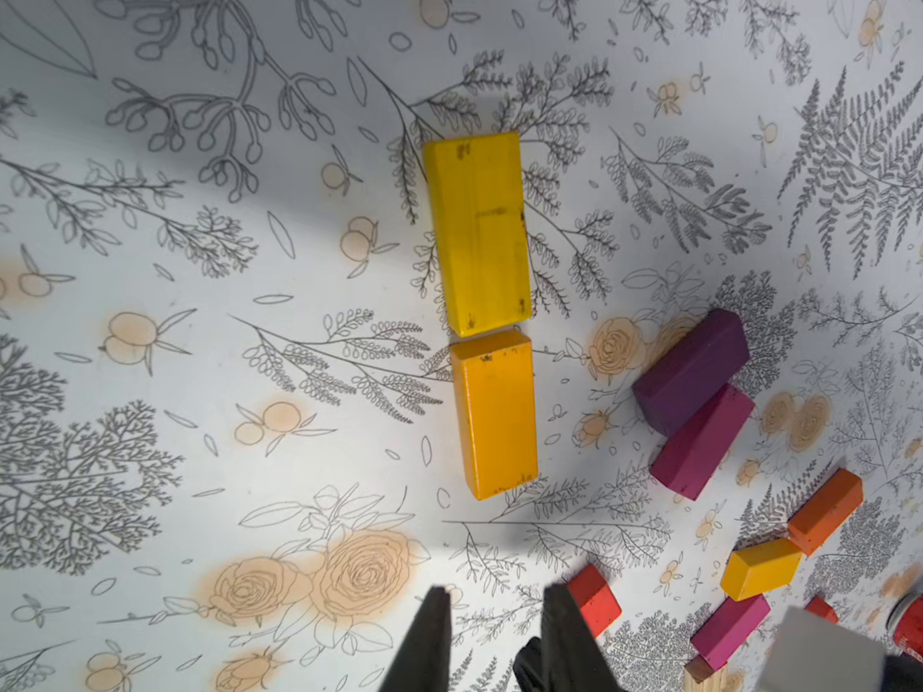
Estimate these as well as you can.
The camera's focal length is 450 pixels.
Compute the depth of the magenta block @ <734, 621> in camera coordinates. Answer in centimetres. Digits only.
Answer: 32.1
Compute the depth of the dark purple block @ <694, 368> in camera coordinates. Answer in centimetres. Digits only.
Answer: 21.3
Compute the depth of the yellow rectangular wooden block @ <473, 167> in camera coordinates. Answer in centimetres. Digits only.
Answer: 13.8
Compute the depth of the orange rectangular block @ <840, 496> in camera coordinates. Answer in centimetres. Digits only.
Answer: 32.6
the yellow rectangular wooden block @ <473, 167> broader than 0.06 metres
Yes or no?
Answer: No
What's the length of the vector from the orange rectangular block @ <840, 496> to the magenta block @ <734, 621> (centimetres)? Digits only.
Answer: 11.5
